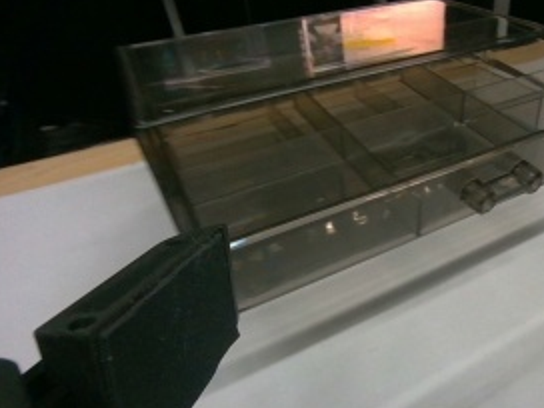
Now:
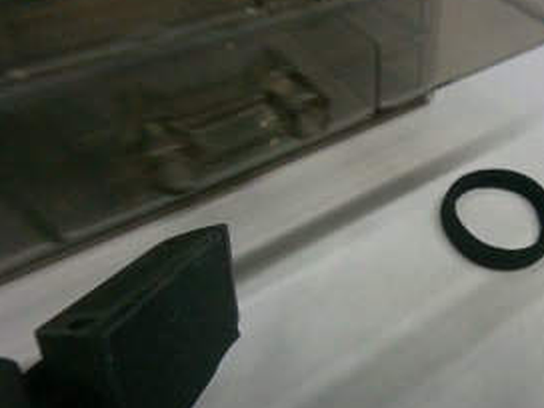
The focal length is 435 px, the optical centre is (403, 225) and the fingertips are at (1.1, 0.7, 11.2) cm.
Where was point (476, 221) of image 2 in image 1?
out of view
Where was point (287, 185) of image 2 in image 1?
[447, 230]
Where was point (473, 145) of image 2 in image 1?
out of view
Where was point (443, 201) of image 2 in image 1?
out of view
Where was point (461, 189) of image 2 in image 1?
out of view
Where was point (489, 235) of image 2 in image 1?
out of view
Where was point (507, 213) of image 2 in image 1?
out of view
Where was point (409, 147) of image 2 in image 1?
[526, 208]
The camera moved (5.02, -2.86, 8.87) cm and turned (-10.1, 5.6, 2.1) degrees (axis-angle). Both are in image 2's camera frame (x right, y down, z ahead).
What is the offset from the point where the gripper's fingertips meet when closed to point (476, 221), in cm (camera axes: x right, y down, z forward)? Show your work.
Match in image 1: out of view, so can't triangulate
Depth by eye ≈ 17.2 cm
Right of the camera = (x - centre x) * depth / focal length = (476 - 403) * 17.2 / 435 = 2.9 cm
Down from the camera = (y - centre y) * depth / focal length = (221 - 225) * 17.2 / 435 = -0.2 cm
Offset = (right, down, depth) - fingertips = (2.9, -0.2, 17.2) - (1.1, 0.7, 11.2) = (1.8, -0.9, 6.0) cm
Would closing now pinch that exact spot? no
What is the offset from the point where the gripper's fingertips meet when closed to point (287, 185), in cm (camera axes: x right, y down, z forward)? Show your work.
Match in image 1: (447, 230)
Lens distortion: small
With the camera's turn undone = (447, 230) rotated by (10.1, -5.6, -2.1) degrees = (403, 152)
Parallax in x = 403 - 287 = 116 px
Pixels from centre = 403 - 403 = 0 px
Depth = (focal length * move right - pixels from centre * move ahead) / parallax = (435 * 5.02 - 0 * 8.87) / 116 = (2183.7 - 0) / 116 = 2183.7 / 116 = 18.8 cm
Right of the camera = (x - centre x) * depth / focal length = (287 - 403) * 18.8 / 435 = -5.0 cm
Down from the camera = (y - centre y) * depth / focal length = (185 - 225) * 18.8 / 435 = -1.7 cm
Offset = (right, down, depth) - fingertips = (-5.0, -1.7, 18.8) - (1.1, 0.7, 11.2) = (-6.1, -2.4, 7.6) cm
Would closing now pinch that exact spot? no
